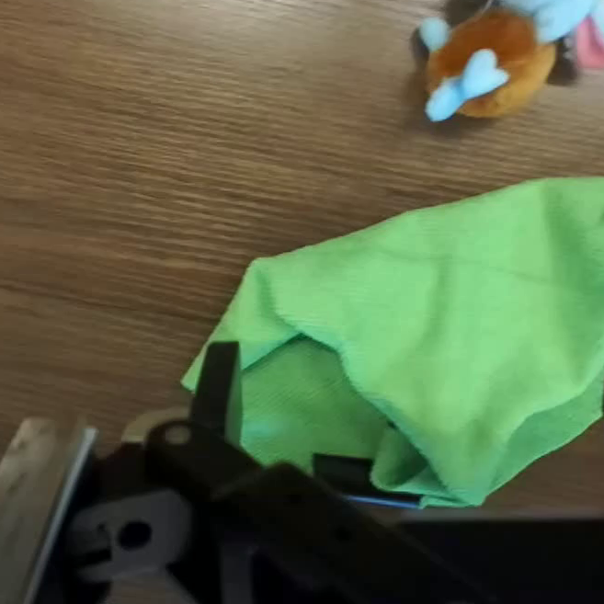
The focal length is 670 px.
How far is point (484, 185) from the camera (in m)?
0.296
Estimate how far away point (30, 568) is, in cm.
8.5
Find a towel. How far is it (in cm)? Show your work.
Position in the image: (461, 298)
Endpoints: (472, 196), (539, 457)
Apparent size = √((539 − 472)² + (457 − 196)²) = 269 px
Real size ≈ 11.7 cm
Depth = focal length × real size ÷ apparent size = 670 × 11.7 ÷ 269 = 29.1 cm
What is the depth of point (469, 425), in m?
0.283
